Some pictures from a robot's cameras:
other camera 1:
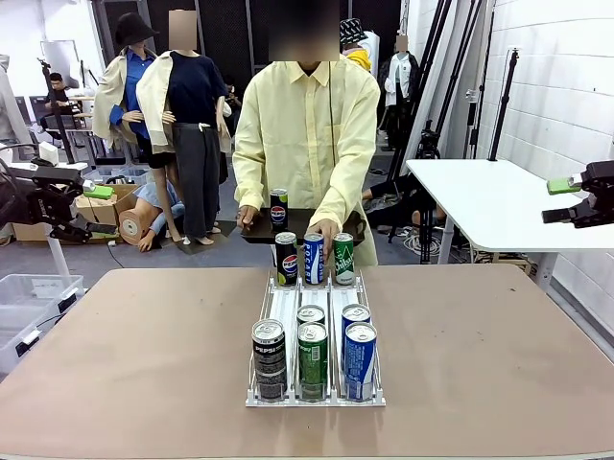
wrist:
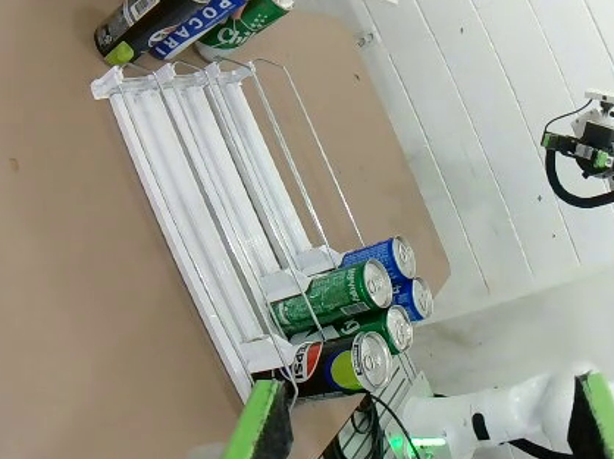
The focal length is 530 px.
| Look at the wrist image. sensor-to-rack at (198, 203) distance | 549 millimetres |
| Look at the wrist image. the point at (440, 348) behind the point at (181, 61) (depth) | 1590 millimetres |
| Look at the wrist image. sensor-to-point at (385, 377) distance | 471 millimetres |
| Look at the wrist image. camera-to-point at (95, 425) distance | 386 millimetres |
